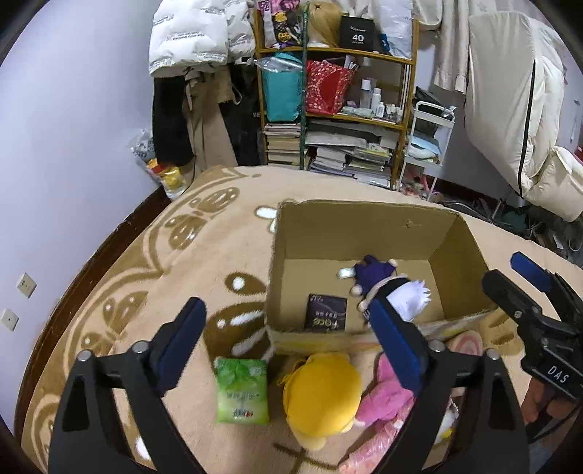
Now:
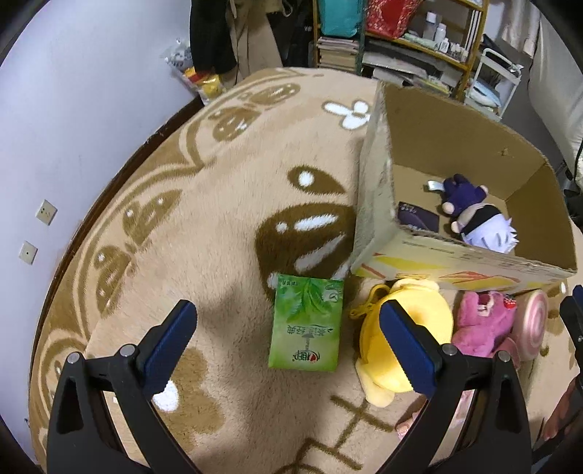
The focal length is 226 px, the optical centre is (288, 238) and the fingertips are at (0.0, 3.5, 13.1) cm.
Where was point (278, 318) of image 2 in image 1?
[220, 388]
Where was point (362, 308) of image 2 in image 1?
[283, 378]
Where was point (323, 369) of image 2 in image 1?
[259, 422]
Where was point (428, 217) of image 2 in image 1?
[335, 302]
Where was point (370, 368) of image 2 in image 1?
[294, 422]
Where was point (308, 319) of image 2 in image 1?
[240, 388]
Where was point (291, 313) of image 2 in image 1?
[228, 384]
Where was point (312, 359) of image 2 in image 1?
[247, 415]
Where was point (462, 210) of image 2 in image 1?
[369, 289]
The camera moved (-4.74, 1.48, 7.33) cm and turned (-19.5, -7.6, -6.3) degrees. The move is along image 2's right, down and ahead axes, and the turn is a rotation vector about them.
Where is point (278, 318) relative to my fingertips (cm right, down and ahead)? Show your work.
Match in image 1: (220, 388)
Lens distortion: too large to triangulate
Estimated depth ≈ 15.9 cm
Right of the camera ≈ -0.7 cm
Down from the camera ≈ 5.9 cm
Offset = (right, down, depth) − fingertips = (-0.7, 5.9, 15.9) − (0.0, 3.5, 13.1) = (-0.7, 2.4, 2.8) cm
If I closed now, would that point be between the fingertips? no
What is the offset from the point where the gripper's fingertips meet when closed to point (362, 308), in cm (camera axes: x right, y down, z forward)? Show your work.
Match in image 1: (283, 378)
Lens distortion: too large to triangulate
Estimated depth ≈ 17.7 cm
Right of the camera ≈ 6.3 cm
Down from the camera ≈ 5.9 cm
Offset = (right, down, depth) − fingertips = (6.3, 5.9, 17.7) − (0.0, 3.5, 13.1) = (6.3, 2.4, 4.6) cm
If I closed now, would that point be between the fingertips? no
